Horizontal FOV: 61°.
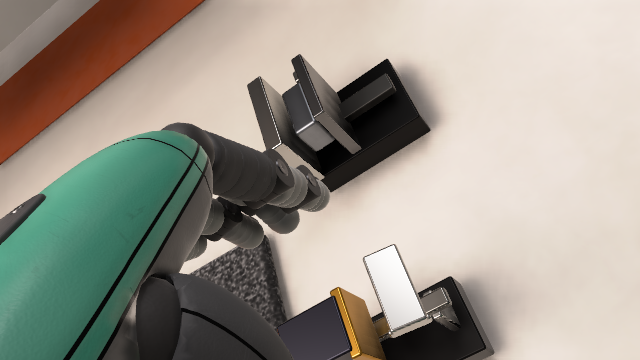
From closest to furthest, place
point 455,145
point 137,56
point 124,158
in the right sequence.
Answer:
point 124,158 → point 455,145 → point 137,56

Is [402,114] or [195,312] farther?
[402,114]

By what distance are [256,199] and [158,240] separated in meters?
0.075

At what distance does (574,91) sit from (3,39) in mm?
2159

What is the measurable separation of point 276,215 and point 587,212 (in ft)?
1.029

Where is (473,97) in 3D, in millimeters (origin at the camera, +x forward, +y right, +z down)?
(532, 151, -81)

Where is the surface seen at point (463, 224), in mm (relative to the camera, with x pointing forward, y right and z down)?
(483, 129, 40)

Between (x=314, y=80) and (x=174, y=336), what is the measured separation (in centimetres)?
44.1

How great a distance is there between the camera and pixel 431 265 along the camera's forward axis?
0.483 m

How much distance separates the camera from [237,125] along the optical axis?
27.61 inches

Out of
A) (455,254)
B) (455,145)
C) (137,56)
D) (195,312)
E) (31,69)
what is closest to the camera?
(195,312)

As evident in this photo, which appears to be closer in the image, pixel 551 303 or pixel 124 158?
pixel 124 158

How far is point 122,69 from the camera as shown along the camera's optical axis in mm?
918

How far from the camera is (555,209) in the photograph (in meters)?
0.446

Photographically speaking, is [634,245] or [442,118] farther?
[442,118]

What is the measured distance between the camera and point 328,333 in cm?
37.0

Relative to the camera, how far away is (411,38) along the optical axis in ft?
1.989

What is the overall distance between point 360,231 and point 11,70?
0.993 metres

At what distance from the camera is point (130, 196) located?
10.5 centimetres

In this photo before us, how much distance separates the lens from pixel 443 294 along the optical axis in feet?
1.263

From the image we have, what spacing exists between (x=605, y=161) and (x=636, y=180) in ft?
0.092

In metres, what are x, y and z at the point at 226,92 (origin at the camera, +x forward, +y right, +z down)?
(0.742, -0.129, -0.120)

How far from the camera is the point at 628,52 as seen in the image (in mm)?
469
